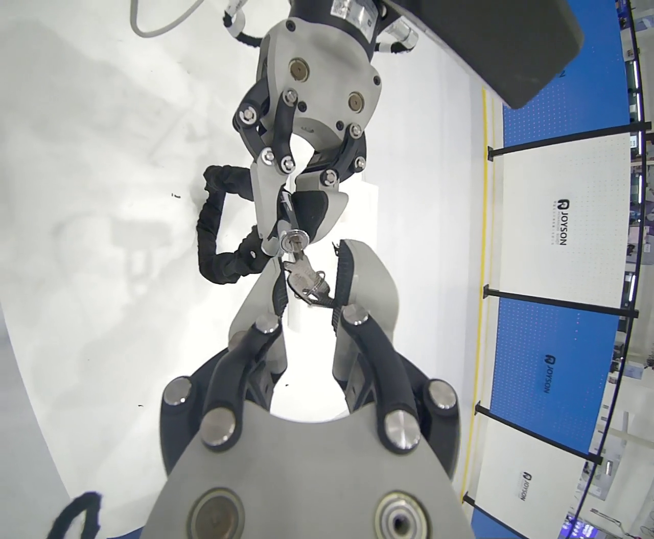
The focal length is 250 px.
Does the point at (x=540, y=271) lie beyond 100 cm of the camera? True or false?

True

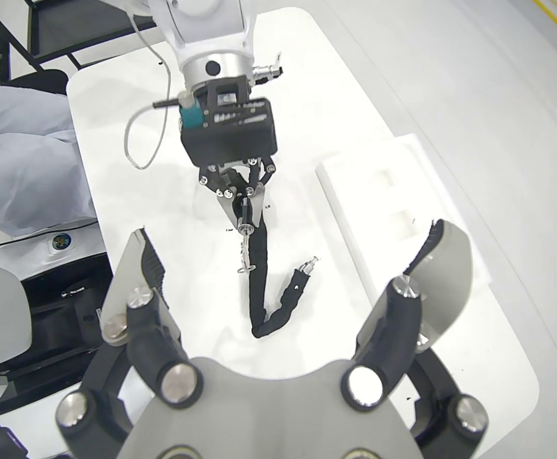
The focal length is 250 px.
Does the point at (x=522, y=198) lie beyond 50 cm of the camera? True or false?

True

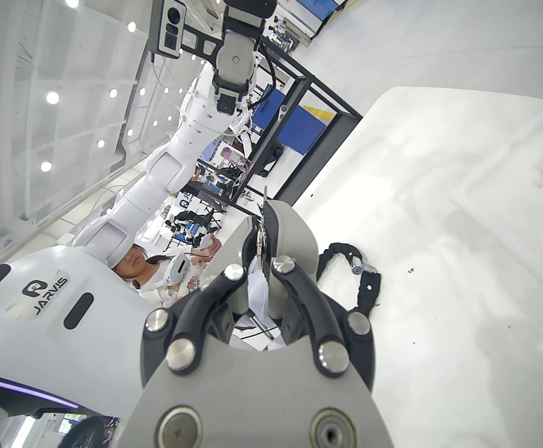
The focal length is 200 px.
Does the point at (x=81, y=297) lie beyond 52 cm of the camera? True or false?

False

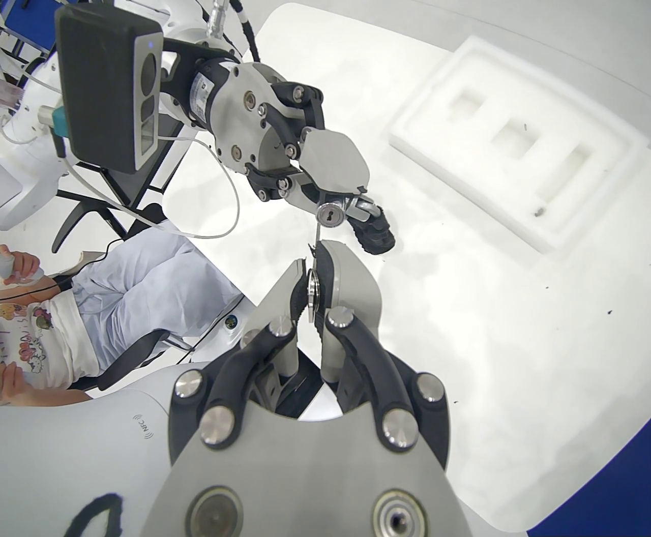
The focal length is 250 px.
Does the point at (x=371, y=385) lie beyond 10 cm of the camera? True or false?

False

